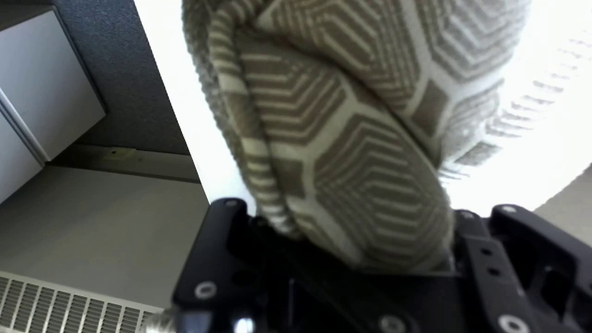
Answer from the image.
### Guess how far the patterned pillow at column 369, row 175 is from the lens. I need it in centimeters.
8.1 cm.

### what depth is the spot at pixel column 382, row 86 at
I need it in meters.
0.078 m.

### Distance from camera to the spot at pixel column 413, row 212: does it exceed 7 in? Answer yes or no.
No.

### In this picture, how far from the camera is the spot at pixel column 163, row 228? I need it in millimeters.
1036 mm.

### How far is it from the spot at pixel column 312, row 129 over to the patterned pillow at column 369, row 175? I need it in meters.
0.018 m.

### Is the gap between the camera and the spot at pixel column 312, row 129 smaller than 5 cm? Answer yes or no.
No.

